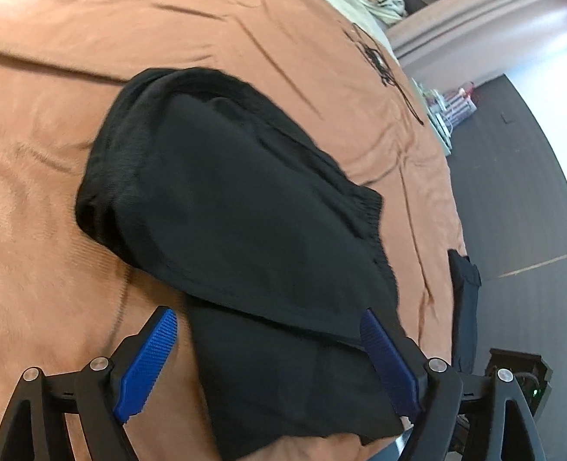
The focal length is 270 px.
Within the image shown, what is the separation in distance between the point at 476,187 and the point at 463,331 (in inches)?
48.43

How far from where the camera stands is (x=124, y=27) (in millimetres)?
148

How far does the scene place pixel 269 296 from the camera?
14.5cm

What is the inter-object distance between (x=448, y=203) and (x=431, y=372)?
73.1 centimetres

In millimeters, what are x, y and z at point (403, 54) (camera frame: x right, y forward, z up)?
(741, 1216, 1047)

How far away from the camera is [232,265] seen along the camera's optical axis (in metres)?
0.138

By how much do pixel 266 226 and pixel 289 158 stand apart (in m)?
0.071

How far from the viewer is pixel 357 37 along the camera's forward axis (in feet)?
1.816

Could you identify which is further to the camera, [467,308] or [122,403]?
[467,308]

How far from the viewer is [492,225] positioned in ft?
3.857

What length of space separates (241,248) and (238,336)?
4.9cm

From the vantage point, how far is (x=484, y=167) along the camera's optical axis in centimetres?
126.7

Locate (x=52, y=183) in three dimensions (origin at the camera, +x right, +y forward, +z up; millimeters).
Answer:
(-122, 99, 25)

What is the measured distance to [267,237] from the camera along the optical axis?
145 mm

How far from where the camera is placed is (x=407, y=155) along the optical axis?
478mm

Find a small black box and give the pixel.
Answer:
(524,381)

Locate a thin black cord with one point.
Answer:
(380, 64)

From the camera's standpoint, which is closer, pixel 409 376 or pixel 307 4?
pixel 409 376

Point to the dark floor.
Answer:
(524, 203)

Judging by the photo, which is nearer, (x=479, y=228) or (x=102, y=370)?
(x=102, y=370)
